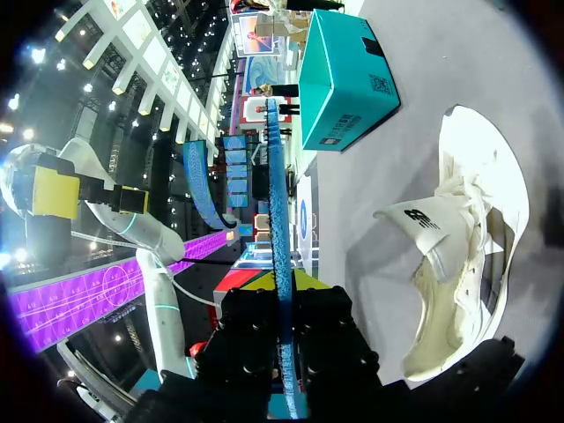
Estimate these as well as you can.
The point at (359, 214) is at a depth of 50.5 centimetres.
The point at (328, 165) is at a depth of 79.6 centimetres.
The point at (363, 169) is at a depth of 46.7 centimetres.
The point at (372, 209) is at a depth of 42.4 centimetres.
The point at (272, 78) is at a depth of 629.9 centimetres.
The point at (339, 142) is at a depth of 52.2 centimetres.
